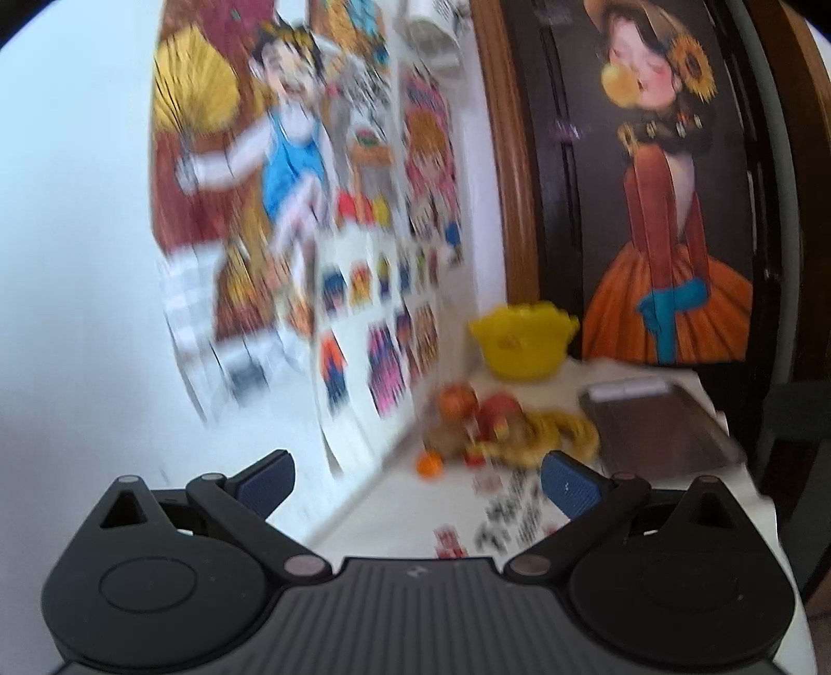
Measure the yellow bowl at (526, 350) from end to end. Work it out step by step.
Actual size: about 18.5 cm
Edges: (480, 346), (573, 337)
Size in the image = sqrt((573 - 480)^2 + (346 - 337)^2) = 93 px
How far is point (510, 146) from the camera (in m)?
0.741
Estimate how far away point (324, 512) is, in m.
0.390
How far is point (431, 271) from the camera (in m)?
0.628
